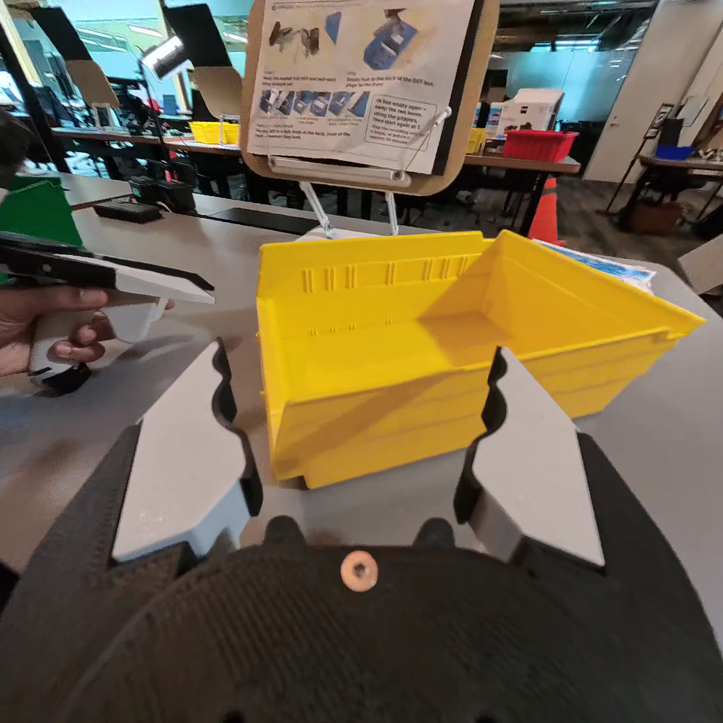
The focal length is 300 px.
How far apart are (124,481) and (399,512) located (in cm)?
17.1

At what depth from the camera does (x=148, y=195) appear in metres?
0.720

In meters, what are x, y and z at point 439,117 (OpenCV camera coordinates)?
(0.096, -0.300, 0.373)

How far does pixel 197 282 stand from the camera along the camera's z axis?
12.56 inches

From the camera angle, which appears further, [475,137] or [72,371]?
[475,137]

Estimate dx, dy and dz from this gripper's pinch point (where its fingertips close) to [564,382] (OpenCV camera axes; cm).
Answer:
(13.6, 2.8, 5.1)

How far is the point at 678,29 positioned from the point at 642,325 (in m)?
8.284

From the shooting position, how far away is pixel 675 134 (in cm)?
340.7

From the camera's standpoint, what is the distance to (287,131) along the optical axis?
0.432 m

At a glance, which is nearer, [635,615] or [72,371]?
[635,615]

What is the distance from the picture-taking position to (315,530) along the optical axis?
190mm

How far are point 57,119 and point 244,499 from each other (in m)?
5.159

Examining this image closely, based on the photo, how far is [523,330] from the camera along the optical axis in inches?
13.60

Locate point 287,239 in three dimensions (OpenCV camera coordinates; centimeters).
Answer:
(-14.9, -24.4, 60.7)

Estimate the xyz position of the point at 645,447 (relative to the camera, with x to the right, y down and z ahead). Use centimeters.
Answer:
(23.3, 7.1, 24.8)

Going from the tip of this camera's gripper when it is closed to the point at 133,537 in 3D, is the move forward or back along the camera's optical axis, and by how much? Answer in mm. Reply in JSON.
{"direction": "back", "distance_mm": 95}

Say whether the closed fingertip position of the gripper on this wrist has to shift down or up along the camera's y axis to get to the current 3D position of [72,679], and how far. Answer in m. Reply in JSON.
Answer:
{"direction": "down", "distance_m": 0.058}

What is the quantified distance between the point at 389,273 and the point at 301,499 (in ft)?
0.801

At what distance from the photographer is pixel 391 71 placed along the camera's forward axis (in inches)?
14.94

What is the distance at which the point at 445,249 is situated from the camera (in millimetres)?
343

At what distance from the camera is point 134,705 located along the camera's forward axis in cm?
3.8

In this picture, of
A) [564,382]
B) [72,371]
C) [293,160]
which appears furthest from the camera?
[293,160]

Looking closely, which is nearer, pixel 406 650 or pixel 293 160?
pixel 406 650

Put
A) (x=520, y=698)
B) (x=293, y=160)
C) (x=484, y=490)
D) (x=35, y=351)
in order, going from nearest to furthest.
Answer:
(x=520, y=698) → (x=484, y=490) → (x=35, y=351) → (x=293, y=160)

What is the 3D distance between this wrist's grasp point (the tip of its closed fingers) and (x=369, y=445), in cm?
7.3

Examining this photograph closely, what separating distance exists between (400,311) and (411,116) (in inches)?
9.90

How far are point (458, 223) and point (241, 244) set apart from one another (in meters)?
3.289
